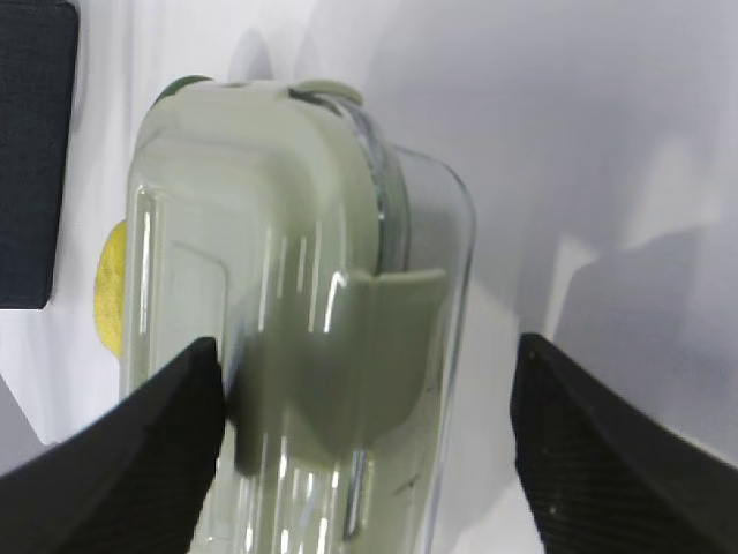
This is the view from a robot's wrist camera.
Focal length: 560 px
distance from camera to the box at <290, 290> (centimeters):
10.1
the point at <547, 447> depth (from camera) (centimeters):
9.9
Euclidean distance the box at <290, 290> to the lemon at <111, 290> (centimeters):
16.0
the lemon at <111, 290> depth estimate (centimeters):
23.2
